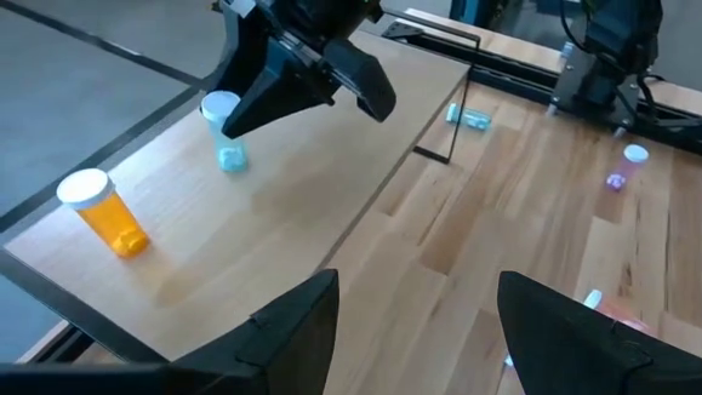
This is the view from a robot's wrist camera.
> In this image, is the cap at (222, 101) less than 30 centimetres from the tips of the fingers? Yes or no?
yes
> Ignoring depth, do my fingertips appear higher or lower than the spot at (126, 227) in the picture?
The fingertips are lower in the picture.
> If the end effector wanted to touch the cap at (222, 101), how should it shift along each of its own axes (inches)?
Shift 5.1 inches to the left, 1.6 inches up and 7.6 inches forward.
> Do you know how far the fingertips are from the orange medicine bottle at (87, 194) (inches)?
Estimated at 8.8 inches.
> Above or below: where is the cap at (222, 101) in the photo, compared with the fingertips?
In the photo, the cap at (222, 101) is above the fingertips.
